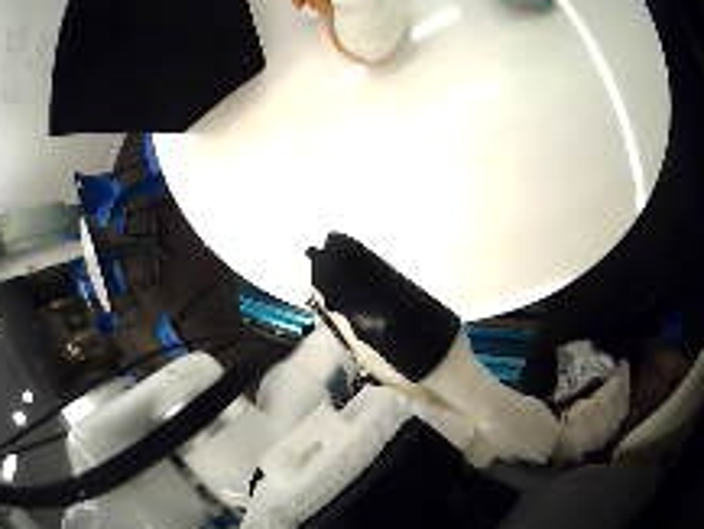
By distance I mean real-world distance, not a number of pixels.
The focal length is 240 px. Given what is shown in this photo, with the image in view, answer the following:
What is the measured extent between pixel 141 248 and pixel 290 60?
2.78 m

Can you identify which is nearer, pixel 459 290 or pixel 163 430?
pixel 163 430

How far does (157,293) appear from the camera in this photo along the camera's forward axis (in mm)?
2462

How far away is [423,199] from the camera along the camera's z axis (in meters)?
0.28

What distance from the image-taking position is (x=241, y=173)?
0.36 m

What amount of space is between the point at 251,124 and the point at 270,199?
0.424 ft

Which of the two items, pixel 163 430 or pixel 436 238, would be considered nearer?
pixel 163 430

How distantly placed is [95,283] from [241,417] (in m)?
2.46

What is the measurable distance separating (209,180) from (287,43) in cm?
29.1

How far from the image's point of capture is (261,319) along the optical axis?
1.847 ft

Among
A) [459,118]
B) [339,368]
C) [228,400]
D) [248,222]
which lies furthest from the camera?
[248,222]

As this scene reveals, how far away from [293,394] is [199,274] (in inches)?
80.23

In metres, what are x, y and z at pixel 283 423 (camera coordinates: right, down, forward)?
(-0.066, 0.182, 0.245)

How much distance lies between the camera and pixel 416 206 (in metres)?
0.28

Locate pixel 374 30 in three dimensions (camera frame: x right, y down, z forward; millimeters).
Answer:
(37, -216, 171)

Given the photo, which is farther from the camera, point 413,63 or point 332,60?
point 332,60

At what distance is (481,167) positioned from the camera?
0.24 m

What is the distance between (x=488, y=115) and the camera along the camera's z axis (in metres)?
0.21

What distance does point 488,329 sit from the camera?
0.36 metres

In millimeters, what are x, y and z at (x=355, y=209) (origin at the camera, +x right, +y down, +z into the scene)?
(6, -70, 311)

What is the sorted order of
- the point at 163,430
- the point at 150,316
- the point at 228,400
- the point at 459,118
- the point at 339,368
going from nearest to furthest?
the point at 163,430
the point at 228,400
the point at 459,118
the point at 339,368
the point at 150,316

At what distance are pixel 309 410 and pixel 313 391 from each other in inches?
0.94

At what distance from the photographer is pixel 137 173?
185.8cm
